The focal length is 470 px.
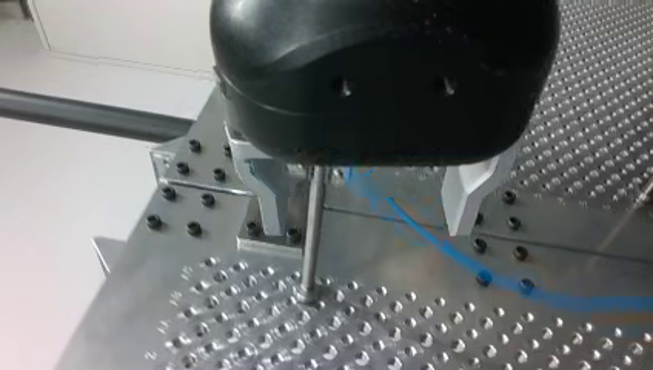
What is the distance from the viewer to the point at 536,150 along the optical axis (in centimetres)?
45.5

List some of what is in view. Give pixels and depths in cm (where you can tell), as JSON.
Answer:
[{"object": "cable", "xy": [439, 247]}, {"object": "upright post", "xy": [311, 232], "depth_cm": 27.0}]

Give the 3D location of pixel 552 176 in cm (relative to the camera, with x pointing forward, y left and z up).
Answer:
(42.9, -20.1, 2.1)

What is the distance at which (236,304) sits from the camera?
0.30m

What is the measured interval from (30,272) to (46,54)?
37.97 inches

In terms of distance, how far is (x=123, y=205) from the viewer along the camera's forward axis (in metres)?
1.27

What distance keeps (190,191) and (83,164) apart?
1.16 meters

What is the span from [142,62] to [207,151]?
145.9cm

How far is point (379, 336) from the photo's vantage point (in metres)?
0.30

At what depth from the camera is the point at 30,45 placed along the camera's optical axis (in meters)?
1.73

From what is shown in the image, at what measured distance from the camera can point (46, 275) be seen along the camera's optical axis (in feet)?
3.65

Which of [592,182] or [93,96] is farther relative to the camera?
[93,96]

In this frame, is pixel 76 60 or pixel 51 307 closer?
pixel 51 307

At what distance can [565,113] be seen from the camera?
1.660 feet

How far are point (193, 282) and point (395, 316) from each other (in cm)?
13.6

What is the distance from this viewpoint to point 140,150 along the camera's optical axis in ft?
4.67

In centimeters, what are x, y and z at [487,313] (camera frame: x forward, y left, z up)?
(31.8, -10.5, -7.7)
